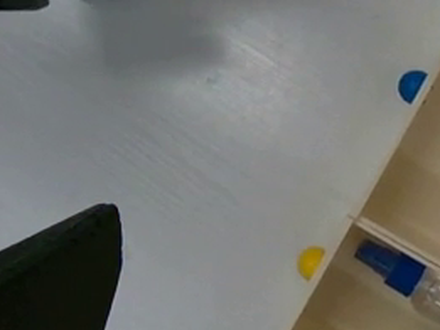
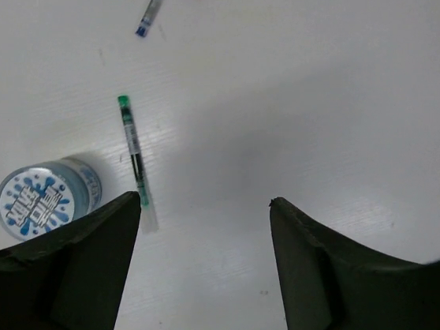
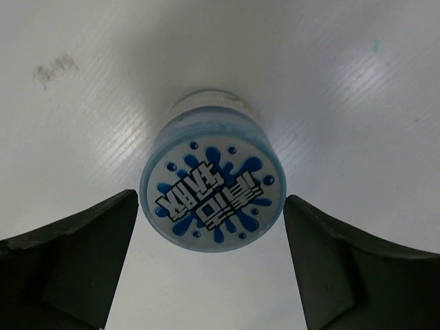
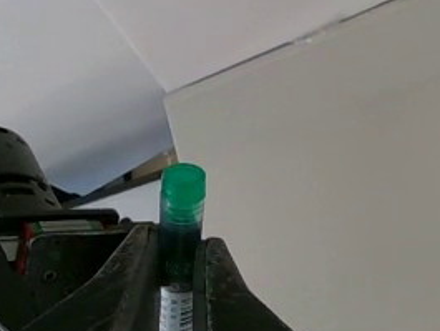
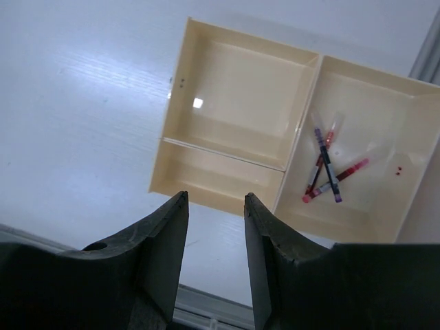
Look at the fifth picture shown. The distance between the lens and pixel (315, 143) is 15.8 inches.
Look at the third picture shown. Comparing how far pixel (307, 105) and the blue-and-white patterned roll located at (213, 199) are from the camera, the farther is pixel (307, 105).
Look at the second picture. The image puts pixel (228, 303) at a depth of 13.3 inches.
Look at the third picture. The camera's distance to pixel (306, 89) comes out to 6.5 inches.
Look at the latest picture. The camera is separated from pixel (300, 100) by 13.8 inches.
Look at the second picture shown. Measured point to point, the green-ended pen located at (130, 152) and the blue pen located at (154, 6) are 5.7 inches apart.
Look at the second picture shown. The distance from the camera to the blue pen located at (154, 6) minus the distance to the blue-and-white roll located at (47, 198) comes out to 2.3 inches.
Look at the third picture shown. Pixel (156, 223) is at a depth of 4.8 inches.
